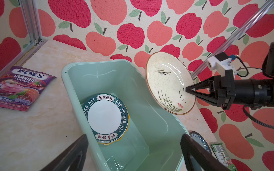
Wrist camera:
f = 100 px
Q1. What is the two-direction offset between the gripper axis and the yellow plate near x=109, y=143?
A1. Left by 86 mm; down by 239 mm.

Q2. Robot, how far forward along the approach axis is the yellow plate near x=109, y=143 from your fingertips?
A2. 153 mm.

